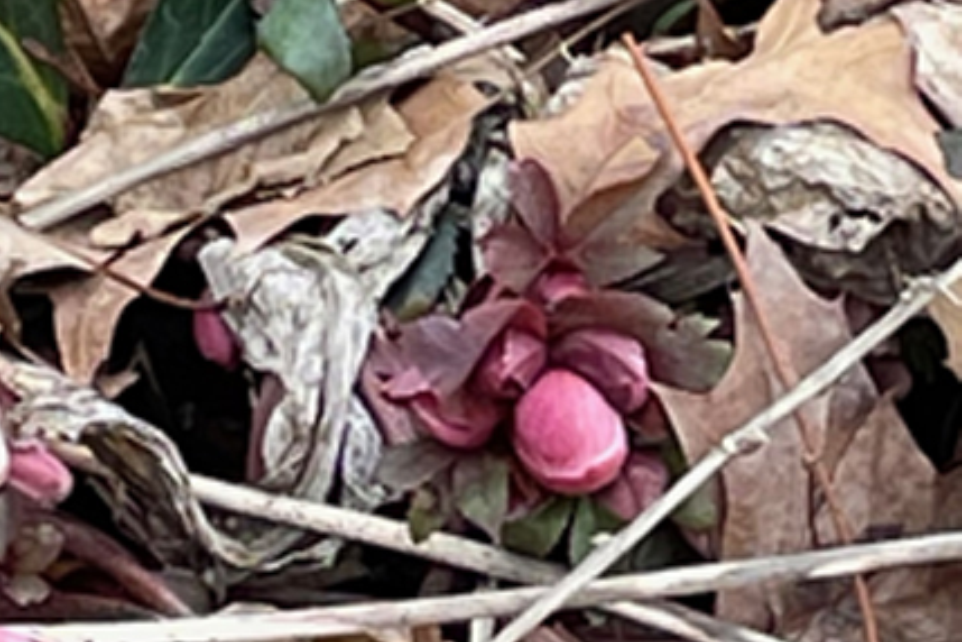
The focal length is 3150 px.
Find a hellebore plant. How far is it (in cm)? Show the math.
Position in the image: (532, 380)
Edge pixels: (393, 488), (640, 295)
Apparent size = sqrt((640 - 393)**2 + (488 - 295)**2) = 313 px
True size ~ 5.7 cm
Depth = focal length * true size / apparent size = 3150 * 5.7 / 313 = 57.4 cm
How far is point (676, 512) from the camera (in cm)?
59.2
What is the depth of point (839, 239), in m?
0.598
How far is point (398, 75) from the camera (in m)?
0.612
